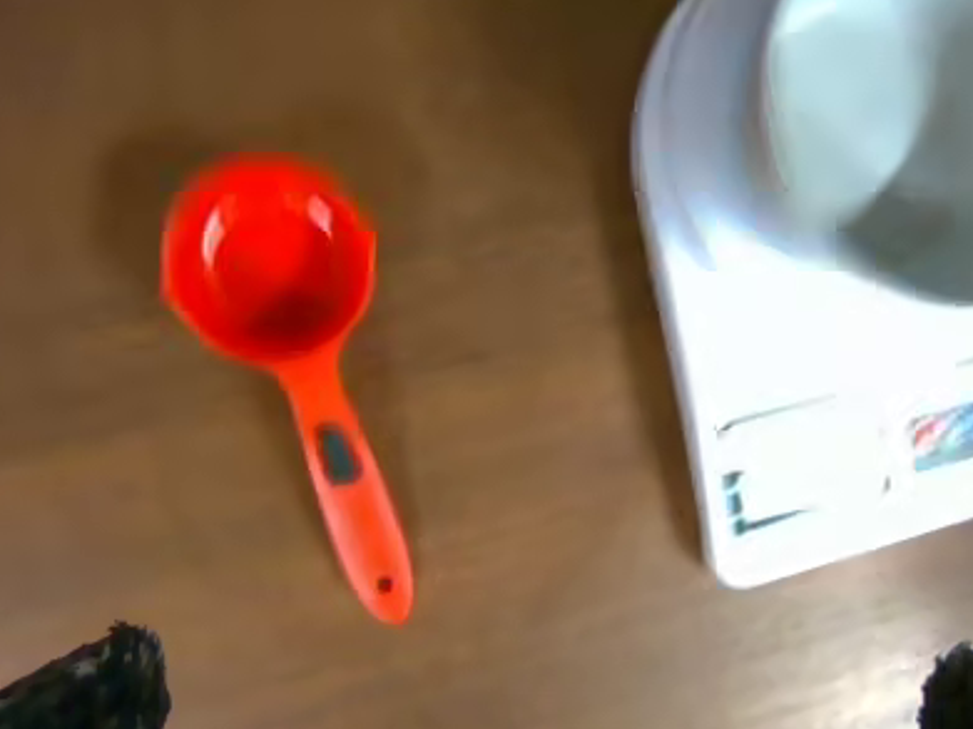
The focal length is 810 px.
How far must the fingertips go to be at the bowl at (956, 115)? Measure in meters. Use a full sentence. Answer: Right now, the bowl at (956, 115) is 0.261 m from the gripper tips.
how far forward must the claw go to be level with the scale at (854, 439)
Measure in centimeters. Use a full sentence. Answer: The forward distance from the fingertips along the tool axis to the scale at (854, 439) is 19.0 cm.
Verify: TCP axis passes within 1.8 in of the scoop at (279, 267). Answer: no
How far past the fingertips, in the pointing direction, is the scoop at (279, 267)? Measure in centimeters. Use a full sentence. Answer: Projected onto the approach axis, the distance from the fingertips to the scoop at (279, 267) comes to 17.8 cm.
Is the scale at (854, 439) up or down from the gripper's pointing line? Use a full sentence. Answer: For pointing at the scale at (854, 439), the required vertical shift in gripper coordinates is down.
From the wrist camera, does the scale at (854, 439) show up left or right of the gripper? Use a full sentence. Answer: The side of the gripper that the scale at (854, 439) is on is the right.
